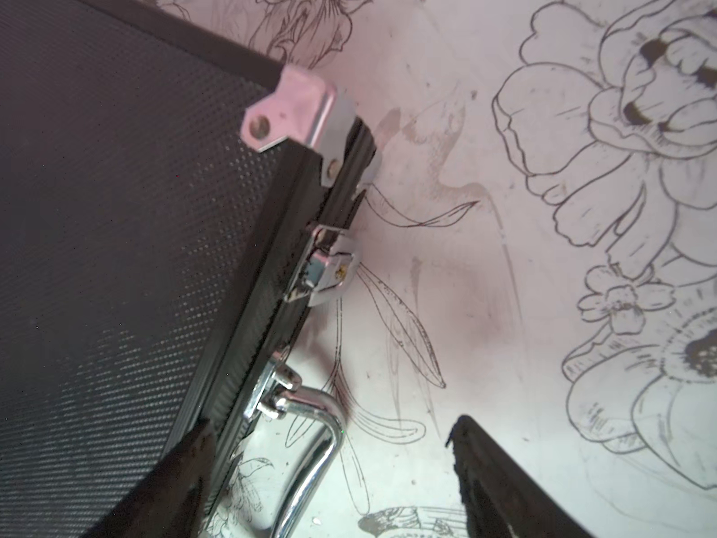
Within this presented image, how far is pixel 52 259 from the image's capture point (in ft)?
0.339

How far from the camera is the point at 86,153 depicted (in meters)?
0.096

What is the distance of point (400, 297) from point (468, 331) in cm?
2.9

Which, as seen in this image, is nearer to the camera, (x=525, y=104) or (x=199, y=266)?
(x=199, y=266)

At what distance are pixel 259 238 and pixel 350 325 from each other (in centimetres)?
6.8

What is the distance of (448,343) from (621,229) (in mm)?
69

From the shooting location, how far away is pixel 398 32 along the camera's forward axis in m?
0.126

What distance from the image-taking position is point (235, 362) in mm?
93

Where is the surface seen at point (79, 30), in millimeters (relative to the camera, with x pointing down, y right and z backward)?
(-77, -96, -94)

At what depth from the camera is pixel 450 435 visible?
13.0 cm

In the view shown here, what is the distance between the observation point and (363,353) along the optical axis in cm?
13.9

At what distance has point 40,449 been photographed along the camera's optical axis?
0.367ft

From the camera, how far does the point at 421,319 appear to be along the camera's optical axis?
0.429ft

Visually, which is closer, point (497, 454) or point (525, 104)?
point (497, 454)

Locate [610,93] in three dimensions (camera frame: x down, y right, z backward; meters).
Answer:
(-0.056, 0.085, -0.109)

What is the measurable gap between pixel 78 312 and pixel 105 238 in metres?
0.029

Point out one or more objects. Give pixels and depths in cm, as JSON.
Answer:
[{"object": "chrome handle", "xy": [325, 453], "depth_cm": 14.3}, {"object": "silver latch", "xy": [330, 275], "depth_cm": 10.7}]
